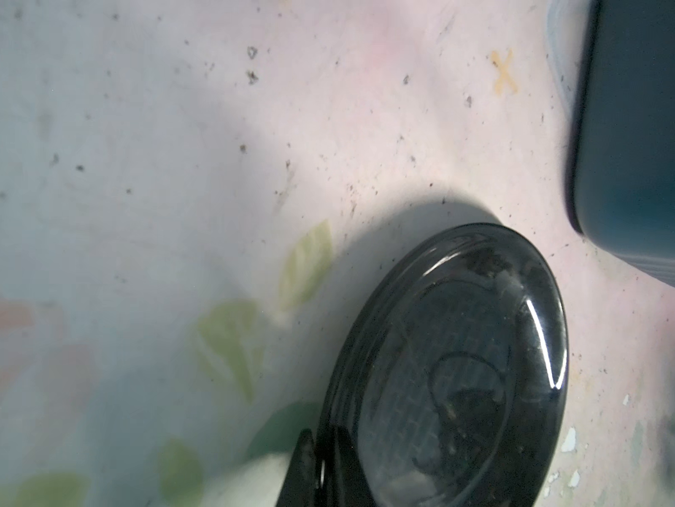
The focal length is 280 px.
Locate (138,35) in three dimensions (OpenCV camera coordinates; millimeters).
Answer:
(-50, -51, 73)

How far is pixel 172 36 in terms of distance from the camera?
0.252 ft

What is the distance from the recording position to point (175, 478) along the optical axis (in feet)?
0.244

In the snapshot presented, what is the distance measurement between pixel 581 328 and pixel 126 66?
0.273 m

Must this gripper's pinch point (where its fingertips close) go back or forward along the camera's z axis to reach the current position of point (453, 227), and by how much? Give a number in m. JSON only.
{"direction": "forward", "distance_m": 0.032}

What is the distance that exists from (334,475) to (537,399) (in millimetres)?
147

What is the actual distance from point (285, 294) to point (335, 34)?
8.4cm

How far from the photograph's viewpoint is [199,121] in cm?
8.0

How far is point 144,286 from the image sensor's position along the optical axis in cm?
7.2

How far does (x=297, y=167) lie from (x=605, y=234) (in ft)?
0.594

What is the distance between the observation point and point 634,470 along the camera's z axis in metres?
0.274

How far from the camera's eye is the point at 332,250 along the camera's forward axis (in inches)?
3.98

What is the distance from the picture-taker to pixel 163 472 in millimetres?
73

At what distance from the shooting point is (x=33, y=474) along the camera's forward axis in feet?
0.196

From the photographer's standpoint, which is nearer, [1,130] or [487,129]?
[1,130]

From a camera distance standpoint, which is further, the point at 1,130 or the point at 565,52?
the point at 565,52

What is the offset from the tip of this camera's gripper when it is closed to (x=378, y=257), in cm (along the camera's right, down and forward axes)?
(2.2, -5.6, 2.3)

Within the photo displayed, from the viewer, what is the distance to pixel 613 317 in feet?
0.754

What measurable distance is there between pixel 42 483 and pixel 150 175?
0.248ft

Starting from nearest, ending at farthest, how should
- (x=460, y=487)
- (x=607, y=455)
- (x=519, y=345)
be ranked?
(x=460, y=487)
(x=519, y=345)
(x=607, y=455)

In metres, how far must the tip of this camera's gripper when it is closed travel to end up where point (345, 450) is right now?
0.016

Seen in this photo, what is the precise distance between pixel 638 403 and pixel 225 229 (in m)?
0.388

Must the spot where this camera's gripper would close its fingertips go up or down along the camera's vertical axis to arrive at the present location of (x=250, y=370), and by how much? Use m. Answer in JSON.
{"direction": "up", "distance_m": 0.024}

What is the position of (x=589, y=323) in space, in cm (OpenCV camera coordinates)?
(17.8, 4.7, 20.8)

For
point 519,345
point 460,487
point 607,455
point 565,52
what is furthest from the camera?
point 607,455

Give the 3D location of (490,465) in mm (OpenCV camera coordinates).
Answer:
(77, 100, 139)

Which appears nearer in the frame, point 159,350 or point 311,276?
point 159,350
